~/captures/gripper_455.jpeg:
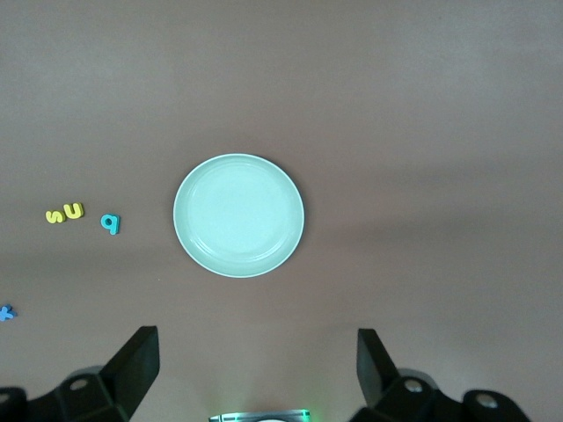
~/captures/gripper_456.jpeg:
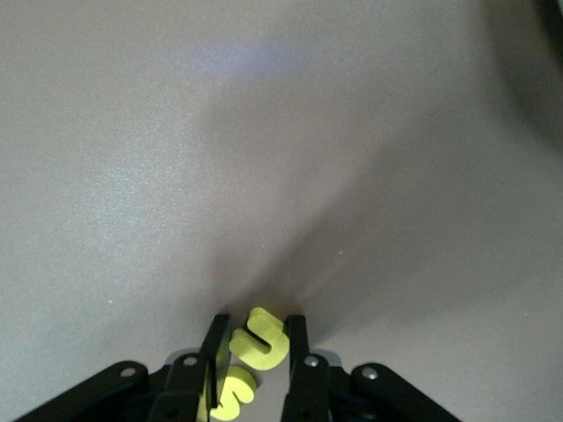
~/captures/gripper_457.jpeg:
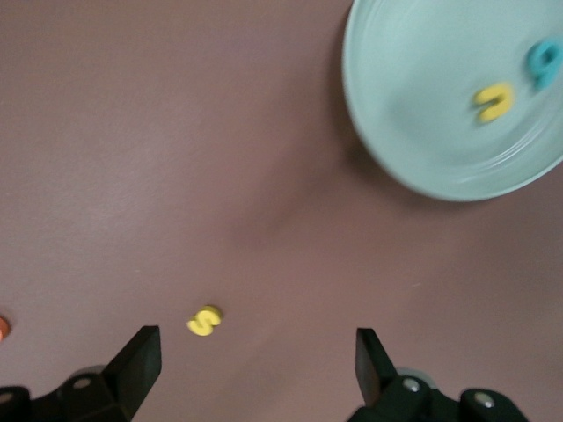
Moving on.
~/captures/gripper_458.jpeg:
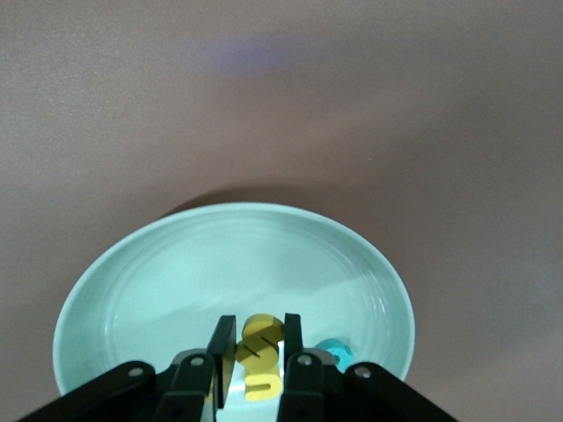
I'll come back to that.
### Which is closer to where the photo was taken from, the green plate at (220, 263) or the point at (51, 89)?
The point at (51, 89)

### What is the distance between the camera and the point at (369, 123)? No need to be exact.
17 centimetres

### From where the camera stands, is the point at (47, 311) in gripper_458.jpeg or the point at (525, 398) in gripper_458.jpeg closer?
The point at (47, 311) in gripper_458.jpeg

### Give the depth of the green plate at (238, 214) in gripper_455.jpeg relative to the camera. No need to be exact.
54 centimetres

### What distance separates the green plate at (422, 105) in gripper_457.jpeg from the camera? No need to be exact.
26 centimetres

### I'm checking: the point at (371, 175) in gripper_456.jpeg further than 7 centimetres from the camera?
Yes

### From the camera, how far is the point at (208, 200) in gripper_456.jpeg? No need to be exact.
14 centimetres

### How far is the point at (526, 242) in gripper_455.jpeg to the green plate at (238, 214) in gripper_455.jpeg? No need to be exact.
48 centimetres

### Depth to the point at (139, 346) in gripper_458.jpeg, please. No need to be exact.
21 centimetres

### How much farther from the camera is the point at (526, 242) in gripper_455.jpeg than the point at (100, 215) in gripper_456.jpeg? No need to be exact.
42 centimetres

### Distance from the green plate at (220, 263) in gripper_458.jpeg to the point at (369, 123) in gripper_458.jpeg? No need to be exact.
11 centimetres

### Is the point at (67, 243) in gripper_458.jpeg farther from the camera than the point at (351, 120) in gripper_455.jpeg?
No

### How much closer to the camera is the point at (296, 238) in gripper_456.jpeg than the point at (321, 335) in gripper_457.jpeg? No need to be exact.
16 centimetres

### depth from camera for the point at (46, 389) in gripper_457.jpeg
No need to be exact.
30 centimetres

